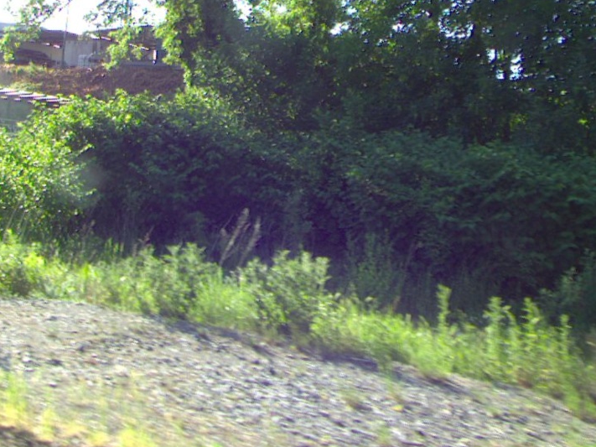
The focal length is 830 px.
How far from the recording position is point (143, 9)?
28134 mm

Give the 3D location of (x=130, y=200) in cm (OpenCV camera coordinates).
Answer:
(-439, -58, 2120)

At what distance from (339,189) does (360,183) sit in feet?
4.35

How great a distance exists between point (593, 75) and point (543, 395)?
12.9 meters

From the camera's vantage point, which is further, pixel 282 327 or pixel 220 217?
pixel 220 217

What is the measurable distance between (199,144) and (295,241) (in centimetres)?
459

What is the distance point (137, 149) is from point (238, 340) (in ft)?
42.3

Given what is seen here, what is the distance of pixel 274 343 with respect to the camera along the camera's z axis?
848 centimetres

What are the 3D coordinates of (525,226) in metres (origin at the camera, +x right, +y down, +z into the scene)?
(4.26, 0.04, 16.71)

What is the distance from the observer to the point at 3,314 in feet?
26.2

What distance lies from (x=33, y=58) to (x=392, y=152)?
4517cm

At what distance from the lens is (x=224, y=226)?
21853 mm

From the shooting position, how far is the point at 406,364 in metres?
8.71

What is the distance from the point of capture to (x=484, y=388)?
26.0ft

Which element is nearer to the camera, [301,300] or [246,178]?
[301,300]

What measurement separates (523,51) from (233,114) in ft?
27.3

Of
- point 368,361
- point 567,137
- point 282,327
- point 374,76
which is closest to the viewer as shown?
point 368,361

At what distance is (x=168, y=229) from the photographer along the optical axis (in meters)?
22.0

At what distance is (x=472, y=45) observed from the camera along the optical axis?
22.1m

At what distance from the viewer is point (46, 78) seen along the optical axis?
4466 cm

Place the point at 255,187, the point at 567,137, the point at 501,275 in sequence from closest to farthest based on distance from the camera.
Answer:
1. the point at 501,275
2. the point at 567,137
3. the point at 255,187

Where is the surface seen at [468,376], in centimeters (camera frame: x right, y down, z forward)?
(161, 142, 846)

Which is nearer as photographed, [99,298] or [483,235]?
[99,298]
